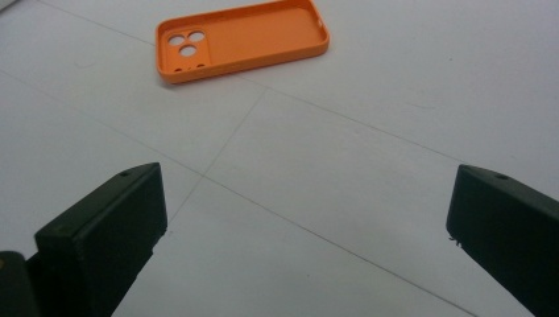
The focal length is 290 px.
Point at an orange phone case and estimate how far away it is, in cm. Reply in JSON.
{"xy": [216, 42], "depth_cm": 27.2}
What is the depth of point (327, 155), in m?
0.210
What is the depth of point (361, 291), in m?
0.167
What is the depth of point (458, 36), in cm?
26.0
